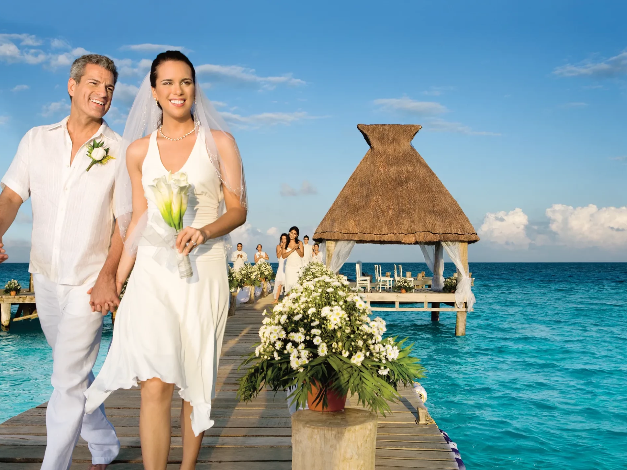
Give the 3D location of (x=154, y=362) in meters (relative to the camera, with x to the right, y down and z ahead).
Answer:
(-0.79, 0.64, 2.65)

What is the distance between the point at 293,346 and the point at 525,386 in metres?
13.5

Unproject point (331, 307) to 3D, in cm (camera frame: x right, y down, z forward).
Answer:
(12, 46, 339)

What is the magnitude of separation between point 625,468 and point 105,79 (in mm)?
10611

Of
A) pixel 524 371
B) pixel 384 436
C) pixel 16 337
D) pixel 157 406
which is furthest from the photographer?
pixel 16 337

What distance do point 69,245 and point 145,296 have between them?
74 cm

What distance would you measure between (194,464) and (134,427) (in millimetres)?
1885

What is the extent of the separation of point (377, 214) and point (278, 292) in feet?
19.8

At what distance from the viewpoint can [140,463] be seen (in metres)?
3.62

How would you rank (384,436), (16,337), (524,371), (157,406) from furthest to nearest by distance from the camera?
1. (16,337)
2. (524,371)
3. (384,436)
4. (157,406)

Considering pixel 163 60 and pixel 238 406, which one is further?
pixel 238 406

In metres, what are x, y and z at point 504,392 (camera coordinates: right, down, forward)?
(5.02, 4.15, 14.22)

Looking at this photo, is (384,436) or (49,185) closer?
(49,185)

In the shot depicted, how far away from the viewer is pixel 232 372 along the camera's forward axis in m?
7.28

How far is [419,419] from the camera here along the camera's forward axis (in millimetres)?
5228

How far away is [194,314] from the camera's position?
8.97 ft

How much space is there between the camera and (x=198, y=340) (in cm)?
275

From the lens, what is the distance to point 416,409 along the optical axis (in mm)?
5761

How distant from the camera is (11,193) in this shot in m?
3.24

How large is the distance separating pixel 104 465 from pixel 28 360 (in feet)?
51.6

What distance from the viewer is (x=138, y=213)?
294cm

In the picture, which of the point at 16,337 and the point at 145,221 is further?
the point at 16,337

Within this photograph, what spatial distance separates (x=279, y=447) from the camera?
13.6ft
